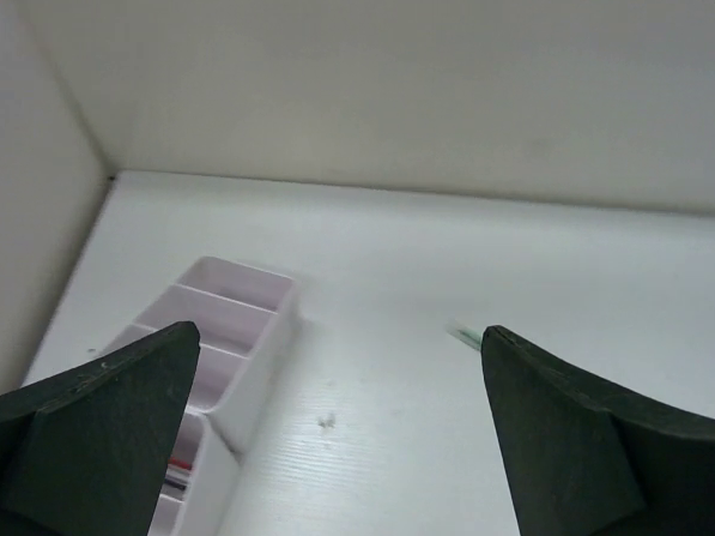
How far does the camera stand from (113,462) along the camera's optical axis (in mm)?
98

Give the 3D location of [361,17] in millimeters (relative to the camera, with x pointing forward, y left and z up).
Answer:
(404, -3, 215)

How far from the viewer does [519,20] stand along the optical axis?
39.9 centimetres

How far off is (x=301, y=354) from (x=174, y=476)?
6.09 inches

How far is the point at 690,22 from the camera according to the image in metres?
0.391

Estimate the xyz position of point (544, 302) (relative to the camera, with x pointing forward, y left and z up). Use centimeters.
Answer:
(49.8, -19.9, -3.7)

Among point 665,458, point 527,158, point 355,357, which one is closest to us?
point 665,458

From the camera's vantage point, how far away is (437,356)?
1.506ft

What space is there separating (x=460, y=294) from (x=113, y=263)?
1.233 ft

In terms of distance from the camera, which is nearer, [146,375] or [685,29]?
[146,375]

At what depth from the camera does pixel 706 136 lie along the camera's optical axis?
0.484 m

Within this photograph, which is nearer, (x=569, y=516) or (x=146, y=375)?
(x=569, y=516)

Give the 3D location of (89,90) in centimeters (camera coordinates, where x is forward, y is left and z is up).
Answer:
(48.2, 27.7, 18.3)

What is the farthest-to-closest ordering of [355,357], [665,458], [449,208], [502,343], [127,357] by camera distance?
[449,208]
[355,357]
[502,343]
[127,357]
[665,458]

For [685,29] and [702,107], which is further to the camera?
[702,107]

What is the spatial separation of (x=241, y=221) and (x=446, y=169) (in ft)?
0.801

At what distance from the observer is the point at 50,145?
1.542ft

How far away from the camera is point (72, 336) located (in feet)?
1.492

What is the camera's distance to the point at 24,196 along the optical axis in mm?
439

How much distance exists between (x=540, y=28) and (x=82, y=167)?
49.2 cm

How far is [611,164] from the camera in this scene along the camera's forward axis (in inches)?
20.64

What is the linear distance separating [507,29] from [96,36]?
37.1 cm

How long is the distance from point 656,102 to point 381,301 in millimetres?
332
